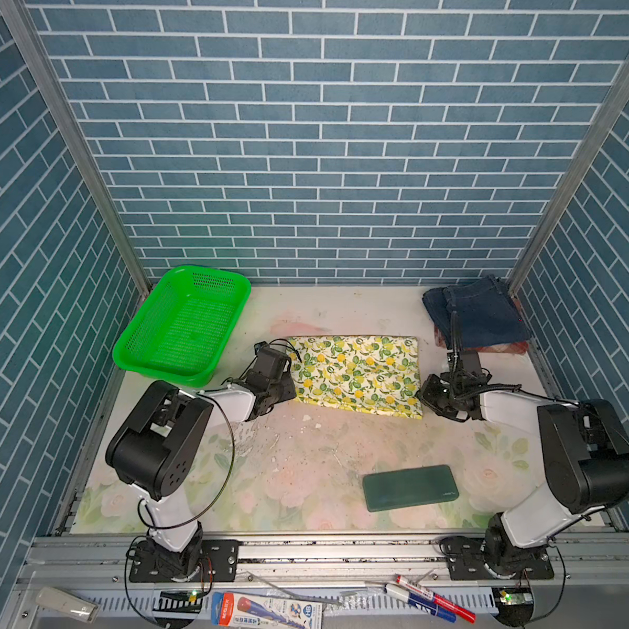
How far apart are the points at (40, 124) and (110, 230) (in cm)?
31.6
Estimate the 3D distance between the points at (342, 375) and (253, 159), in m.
0.59
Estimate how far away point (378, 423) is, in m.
0.94
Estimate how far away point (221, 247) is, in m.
1.17
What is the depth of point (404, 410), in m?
0.94
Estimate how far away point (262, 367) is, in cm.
78.1
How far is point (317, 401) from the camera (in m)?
0.97
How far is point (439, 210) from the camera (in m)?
1.07
